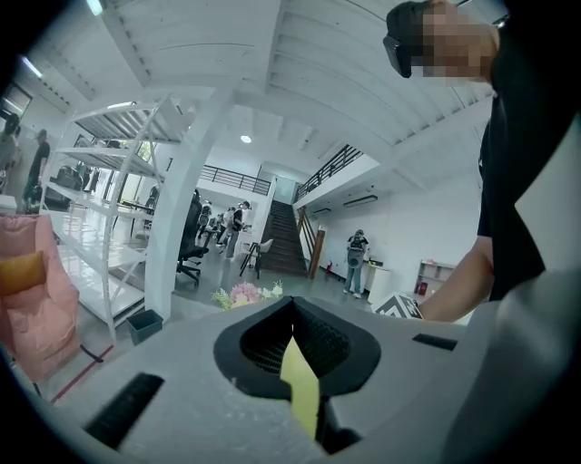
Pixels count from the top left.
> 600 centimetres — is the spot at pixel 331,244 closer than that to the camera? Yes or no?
Yes
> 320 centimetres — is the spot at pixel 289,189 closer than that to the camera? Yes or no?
No
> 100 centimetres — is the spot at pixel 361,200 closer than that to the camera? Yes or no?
No
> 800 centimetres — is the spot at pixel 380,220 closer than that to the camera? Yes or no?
Yes
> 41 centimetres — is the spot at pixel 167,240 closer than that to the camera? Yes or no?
No
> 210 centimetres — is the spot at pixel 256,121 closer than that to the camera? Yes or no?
No
